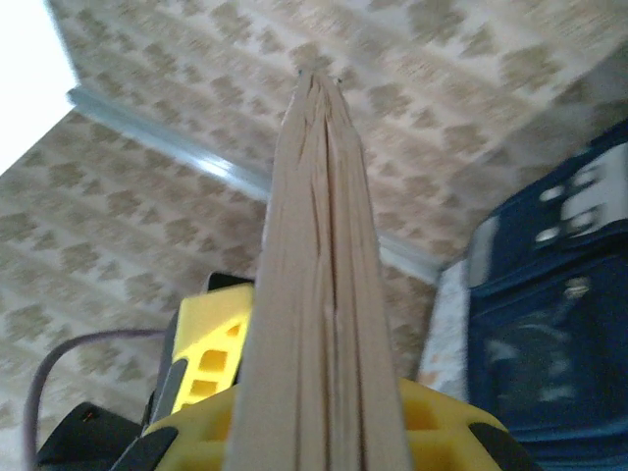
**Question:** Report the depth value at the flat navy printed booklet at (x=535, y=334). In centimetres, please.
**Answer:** 32.2 cm

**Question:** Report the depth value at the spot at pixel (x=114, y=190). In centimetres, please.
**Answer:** 82.0 cm

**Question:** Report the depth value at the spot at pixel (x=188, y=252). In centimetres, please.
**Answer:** 80.7 cm

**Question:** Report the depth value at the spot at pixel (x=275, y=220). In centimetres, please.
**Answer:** 7.2 cm

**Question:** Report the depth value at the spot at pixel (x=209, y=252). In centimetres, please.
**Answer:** 81.9 cm

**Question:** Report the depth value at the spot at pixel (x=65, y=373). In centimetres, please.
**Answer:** 66.1 cm

